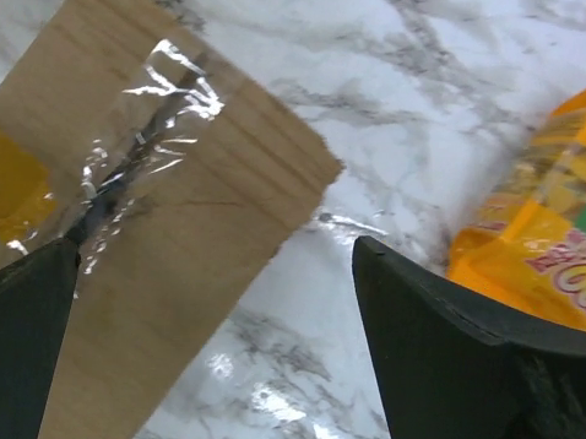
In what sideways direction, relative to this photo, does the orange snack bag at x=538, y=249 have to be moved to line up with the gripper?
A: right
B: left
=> B
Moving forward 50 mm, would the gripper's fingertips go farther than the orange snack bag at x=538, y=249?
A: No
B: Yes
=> A
